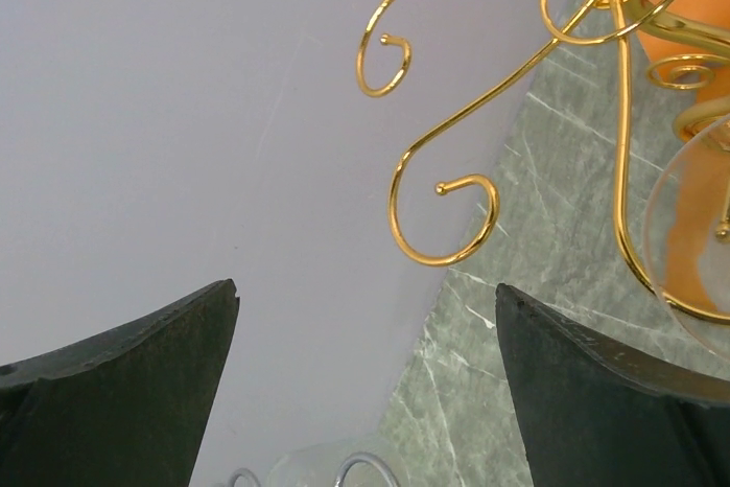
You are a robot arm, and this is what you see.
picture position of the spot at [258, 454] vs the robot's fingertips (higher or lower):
Lower.
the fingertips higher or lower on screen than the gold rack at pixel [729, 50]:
Lower.
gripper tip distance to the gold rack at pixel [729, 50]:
8 inches.
